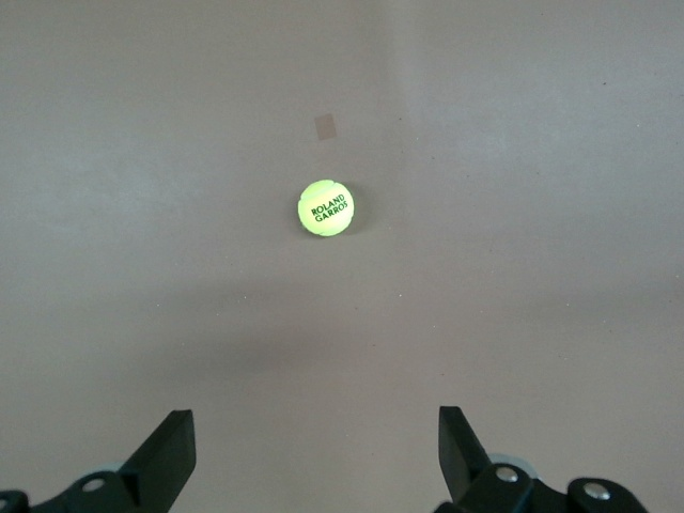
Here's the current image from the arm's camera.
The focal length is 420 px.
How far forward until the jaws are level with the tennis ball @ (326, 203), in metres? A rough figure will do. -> approx. 0.33 m
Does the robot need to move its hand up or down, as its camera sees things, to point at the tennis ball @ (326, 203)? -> up
